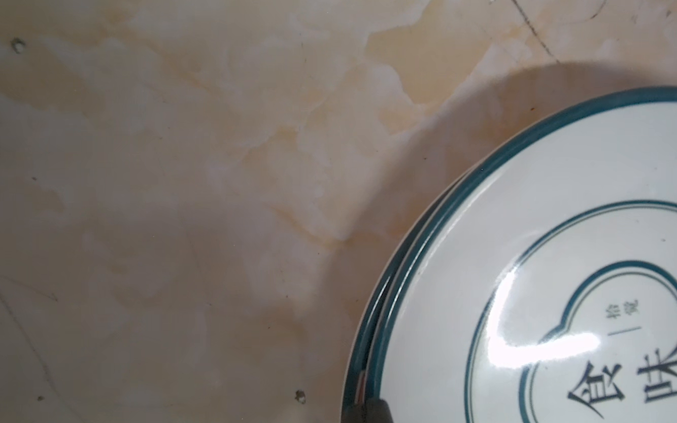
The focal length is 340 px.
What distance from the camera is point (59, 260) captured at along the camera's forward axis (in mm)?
104

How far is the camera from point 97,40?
0.338 ft

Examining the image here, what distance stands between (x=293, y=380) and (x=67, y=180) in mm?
88

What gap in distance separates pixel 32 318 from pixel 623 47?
0.700 feet

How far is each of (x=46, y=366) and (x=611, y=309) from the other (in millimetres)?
181

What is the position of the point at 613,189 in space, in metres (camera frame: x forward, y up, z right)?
(0.105, 0.006, 0.089)

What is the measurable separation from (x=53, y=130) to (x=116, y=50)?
27 millimetres

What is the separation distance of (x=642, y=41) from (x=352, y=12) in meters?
0.110

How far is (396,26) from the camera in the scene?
0.113 m

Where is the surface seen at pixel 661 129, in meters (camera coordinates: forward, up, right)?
(0.102, 0.024, 0.102)

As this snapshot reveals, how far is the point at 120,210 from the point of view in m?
0.105

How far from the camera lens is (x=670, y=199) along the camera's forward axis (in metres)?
0.107

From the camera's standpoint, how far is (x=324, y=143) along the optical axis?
0.112 metres

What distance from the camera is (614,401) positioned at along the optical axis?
0.111 m

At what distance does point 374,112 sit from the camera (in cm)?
11.3

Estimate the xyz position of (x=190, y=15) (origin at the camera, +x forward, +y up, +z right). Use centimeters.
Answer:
(10.6, 5.3, -4.3)

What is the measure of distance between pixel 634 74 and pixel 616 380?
0.105 meters

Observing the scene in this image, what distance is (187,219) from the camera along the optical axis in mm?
108
